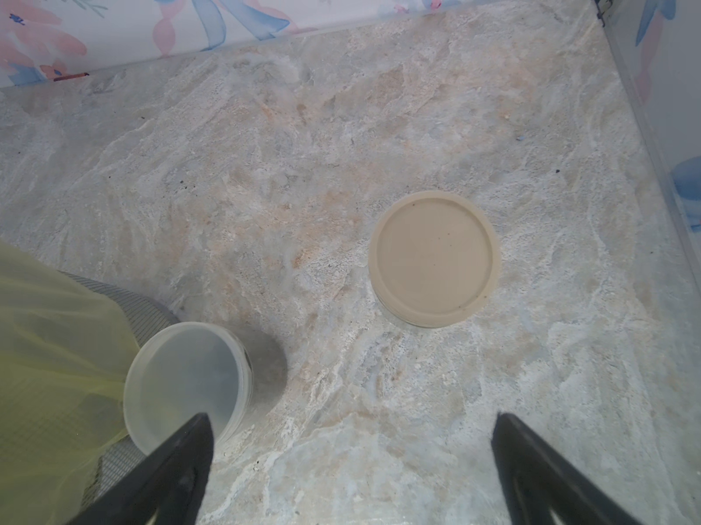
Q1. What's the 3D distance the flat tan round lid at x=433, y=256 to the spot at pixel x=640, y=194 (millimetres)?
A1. Estimated: 283 millimetres.

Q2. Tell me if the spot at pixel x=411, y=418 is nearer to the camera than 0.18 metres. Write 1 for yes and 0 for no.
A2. 0

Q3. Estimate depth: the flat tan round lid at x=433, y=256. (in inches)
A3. Close to 7.1 inches.

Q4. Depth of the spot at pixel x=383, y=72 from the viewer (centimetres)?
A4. Its depth is about 36.9 centimetres.

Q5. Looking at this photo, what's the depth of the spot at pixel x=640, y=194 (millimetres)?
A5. Close to 296 millimetres.

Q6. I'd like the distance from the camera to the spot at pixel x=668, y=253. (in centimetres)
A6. Somewhere near 28.0 centimetres.

